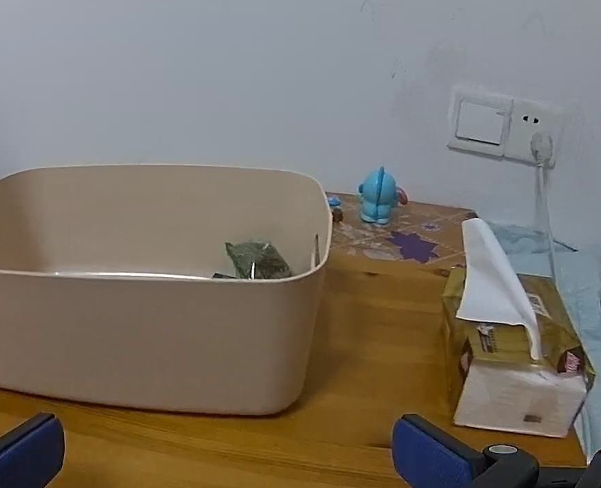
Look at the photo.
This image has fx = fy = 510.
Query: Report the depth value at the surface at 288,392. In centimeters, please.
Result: Its depth is about 31.8 cm.
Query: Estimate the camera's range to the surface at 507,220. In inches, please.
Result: The surface at 507,220 sits about 29.2 in away.
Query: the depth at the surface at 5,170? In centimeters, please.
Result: Looks like 75.5 cm.
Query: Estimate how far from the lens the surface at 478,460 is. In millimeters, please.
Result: Close to 92 mm.
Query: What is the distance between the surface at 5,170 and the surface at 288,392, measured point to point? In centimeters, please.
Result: My estimate is 68.5 cm.
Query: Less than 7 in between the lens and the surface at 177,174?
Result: no
